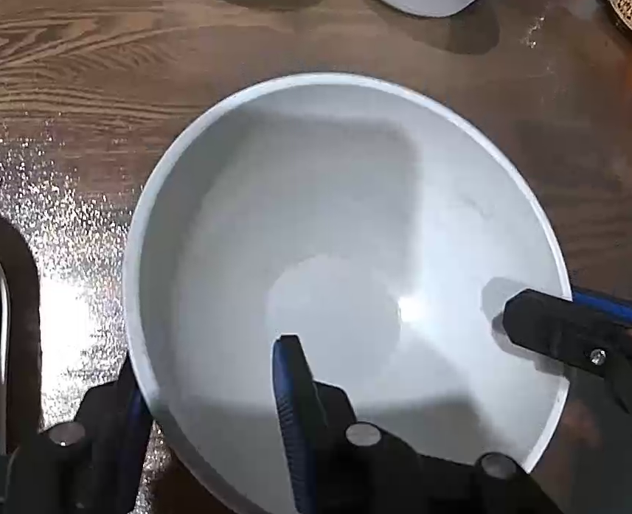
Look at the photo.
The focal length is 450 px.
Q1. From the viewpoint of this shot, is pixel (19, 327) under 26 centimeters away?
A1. yep

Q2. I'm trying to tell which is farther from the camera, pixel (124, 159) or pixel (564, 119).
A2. pixel (564, 119)

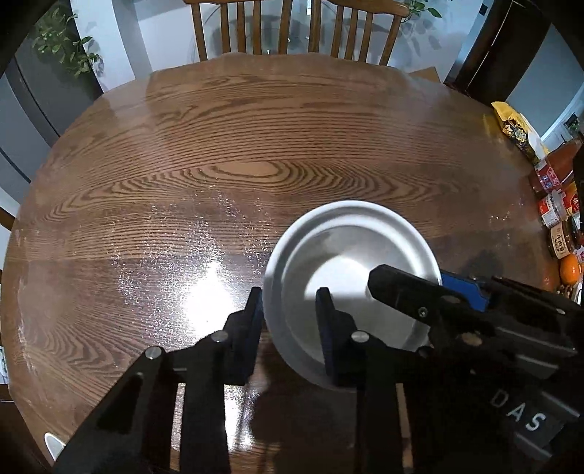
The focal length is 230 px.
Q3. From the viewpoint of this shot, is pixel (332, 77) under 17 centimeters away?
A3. nope

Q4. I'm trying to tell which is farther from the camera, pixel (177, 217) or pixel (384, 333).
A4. pixel (177, 217)

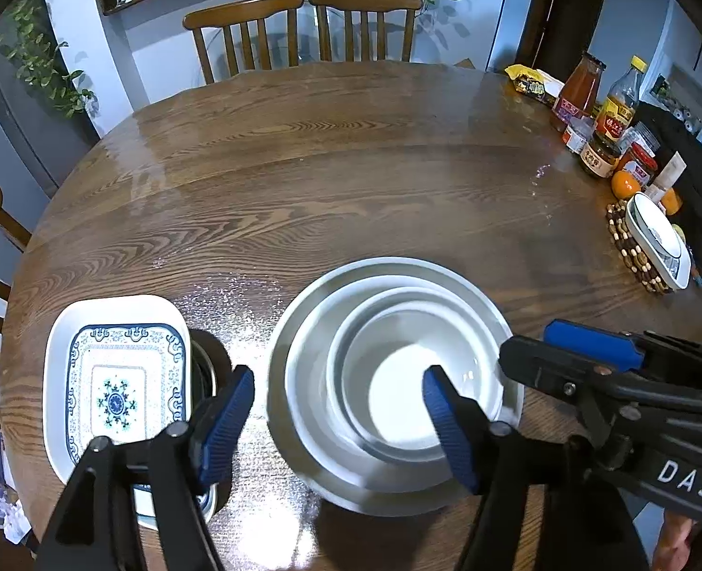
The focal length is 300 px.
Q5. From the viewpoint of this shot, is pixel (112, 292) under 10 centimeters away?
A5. nope

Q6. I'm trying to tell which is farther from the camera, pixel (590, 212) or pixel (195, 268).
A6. pixel (590, 212)

